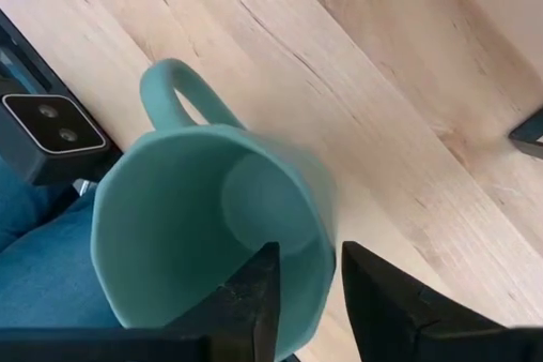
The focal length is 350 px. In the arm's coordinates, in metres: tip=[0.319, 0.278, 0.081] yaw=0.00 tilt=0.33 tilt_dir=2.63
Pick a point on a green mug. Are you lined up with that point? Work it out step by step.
Green mug: at (212, 191)
Going straight down, the gripper lands at: (343, 201)
Gap right in the image: about -0.067 m
Gap up in the image: about 0.006 m
Image right, in the arm's axes = (cos(yaw), sin(yaw)) = (cos(0.00), sin(0.00)) = (1.000, 0.000)
Image up, in the arm's axes = (-sin(yaw), cos(yaw)) = (0.000, 1.000)
Move = gap right * image right + gap up * image up = -0.067 * (1.000, 0.000) + 0.006 * (0.000, 1.000) = (-0.067, 0.006) m
Target = tip + move = (0.319, 0.278) + (-0.067, 0.006) = (0.252, 0.284) m
Length of the move = sqrt((-0.067)^2 + 0.006^2) = 0.067 m
Lined up (within 0.02 m)? 0.067 >= 0.02, so no
